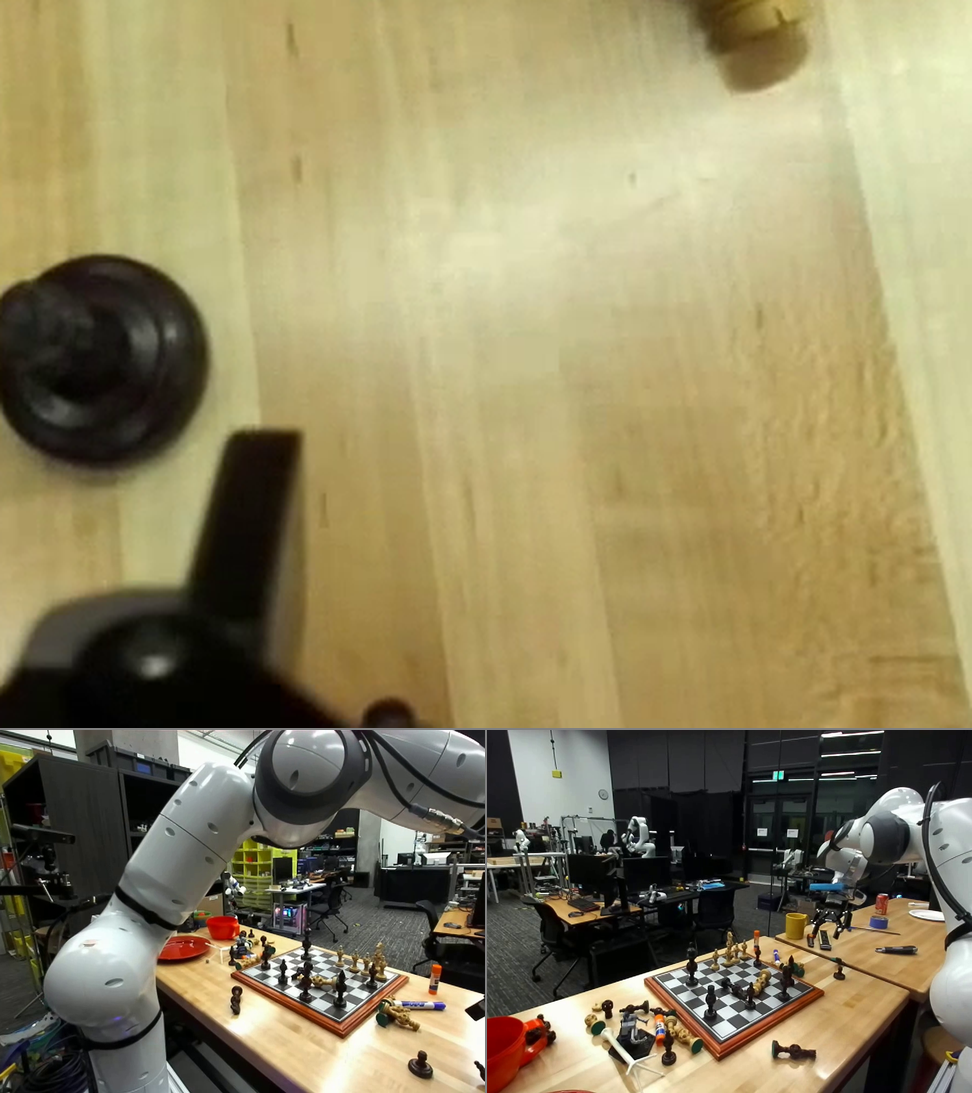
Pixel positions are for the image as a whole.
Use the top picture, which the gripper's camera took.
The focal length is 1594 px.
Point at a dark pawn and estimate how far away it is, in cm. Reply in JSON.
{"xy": [101, 366], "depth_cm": 25.8}
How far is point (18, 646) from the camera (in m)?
0.270
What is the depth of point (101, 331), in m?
0.261
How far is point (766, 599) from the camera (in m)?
0.253
